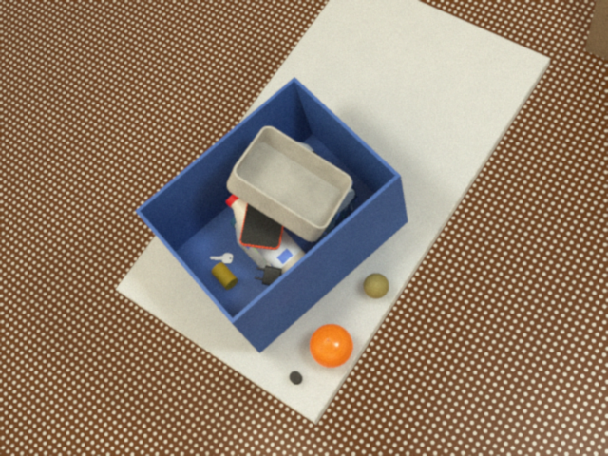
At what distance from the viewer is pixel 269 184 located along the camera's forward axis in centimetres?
155.7

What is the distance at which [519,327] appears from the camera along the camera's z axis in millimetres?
2415

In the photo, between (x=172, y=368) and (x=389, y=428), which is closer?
(x=389, y=428)

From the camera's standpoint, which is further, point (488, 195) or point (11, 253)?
point (11, 253)

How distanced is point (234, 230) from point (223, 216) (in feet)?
0.137

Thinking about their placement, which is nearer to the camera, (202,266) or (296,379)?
(296,379)

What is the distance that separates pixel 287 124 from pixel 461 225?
99.9 cm

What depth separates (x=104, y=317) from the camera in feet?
8.696

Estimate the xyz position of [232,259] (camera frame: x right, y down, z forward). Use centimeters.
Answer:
(-14.8, 6.6, 174.6)

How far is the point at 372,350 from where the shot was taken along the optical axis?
2.464 metres

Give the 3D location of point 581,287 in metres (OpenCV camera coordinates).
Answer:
(0.800, 0.171, 2.427)

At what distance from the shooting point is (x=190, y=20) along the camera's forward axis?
3.028 m

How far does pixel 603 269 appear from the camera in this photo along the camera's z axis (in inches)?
95.88

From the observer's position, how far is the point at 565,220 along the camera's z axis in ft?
8.232

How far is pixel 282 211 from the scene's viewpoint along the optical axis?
1496mm

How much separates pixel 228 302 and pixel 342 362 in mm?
279

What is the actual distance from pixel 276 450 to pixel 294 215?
112.9 cm
